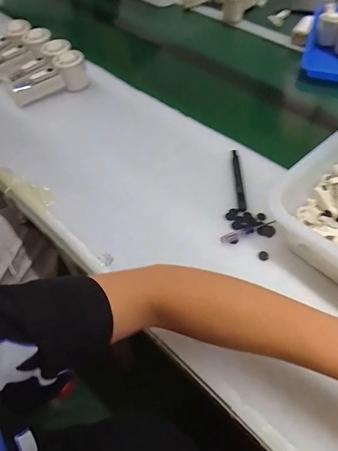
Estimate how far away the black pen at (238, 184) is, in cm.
55.0
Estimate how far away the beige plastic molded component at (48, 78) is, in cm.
69.0
